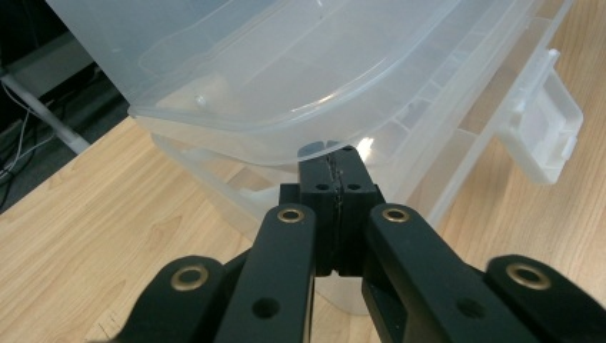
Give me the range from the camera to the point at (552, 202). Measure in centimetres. About 23.4 centimetres from the camera.
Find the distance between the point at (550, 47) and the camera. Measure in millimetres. 342 millimetres.
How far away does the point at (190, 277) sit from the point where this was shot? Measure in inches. Around 2.4 inches.
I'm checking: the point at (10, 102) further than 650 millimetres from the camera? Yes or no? Yes
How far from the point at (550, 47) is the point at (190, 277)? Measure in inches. Straight line: 17.3 inches.
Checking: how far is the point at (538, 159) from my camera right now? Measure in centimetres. 19.4 centimetres.
